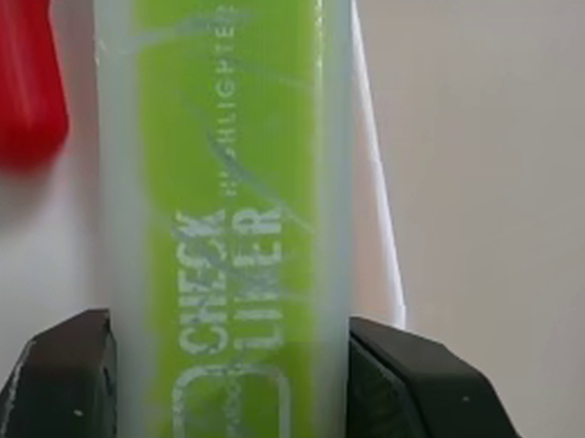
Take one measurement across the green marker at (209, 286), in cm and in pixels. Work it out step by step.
Actual span ≈ 2.3 cm
Edge pixels: (115, 289), (346, 283)
Apparent span = √((346 - 115)² + (289 - 283)²) = 231 px
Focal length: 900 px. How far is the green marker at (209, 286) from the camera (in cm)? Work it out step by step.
Depth = focal length × actual span / apparent span = 900 × 2.3 / 231 = 9.0 cm
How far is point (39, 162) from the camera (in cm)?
14.1
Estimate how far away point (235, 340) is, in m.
0.09
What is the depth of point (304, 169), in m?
0.09
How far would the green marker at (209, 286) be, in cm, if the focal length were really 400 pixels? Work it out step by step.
Depth = focal length × actual span / apparent span = 400 × 2.3 / 231 = 4.0 cm
